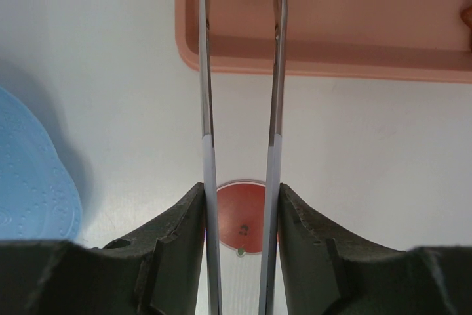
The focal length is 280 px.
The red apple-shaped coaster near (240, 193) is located 130 mm from the end effector's fingertips.
